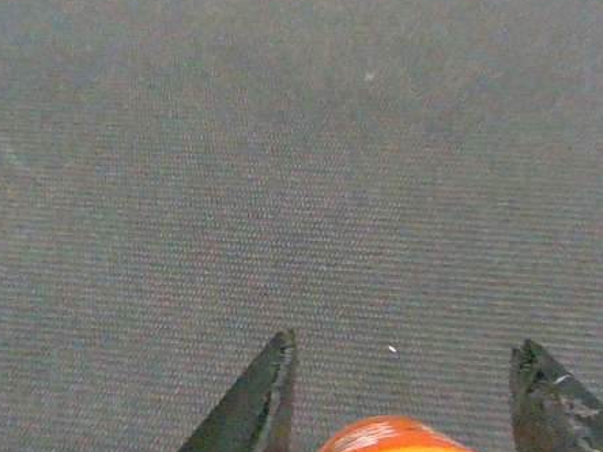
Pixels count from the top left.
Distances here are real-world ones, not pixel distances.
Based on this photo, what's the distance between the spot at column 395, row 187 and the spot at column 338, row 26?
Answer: 8.1 centimeters
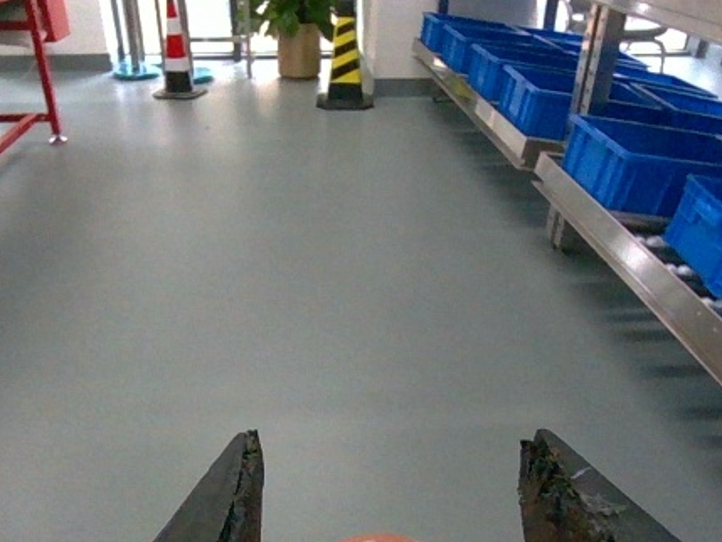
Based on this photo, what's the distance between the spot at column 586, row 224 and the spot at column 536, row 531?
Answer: 196.3 centimeters
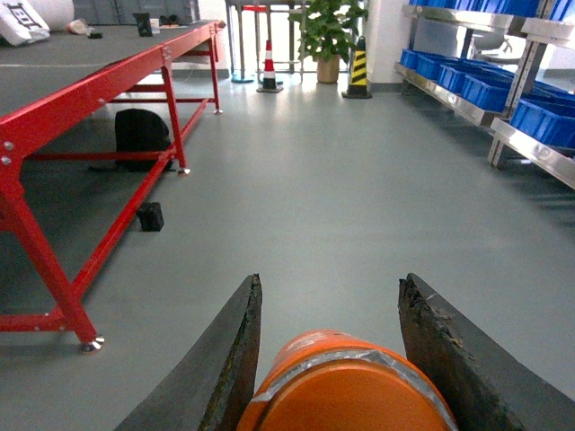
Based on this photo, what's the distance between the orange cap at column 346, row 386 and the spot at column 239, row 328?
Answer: 2.3 centimeters
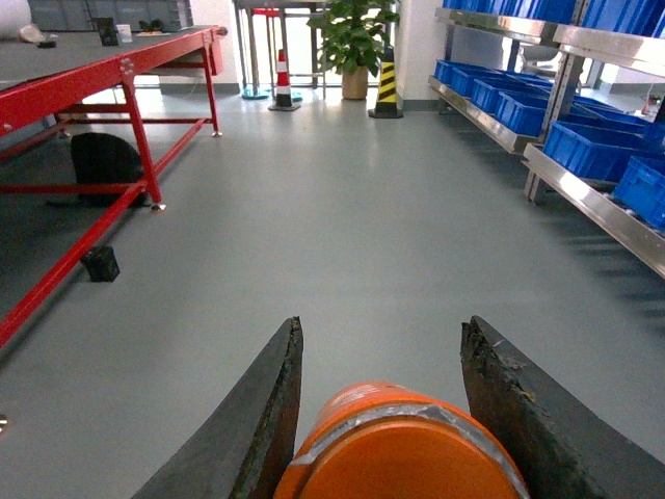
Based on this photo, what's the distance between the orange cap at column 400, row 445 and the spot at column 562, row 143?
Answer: 227.9 centimeters
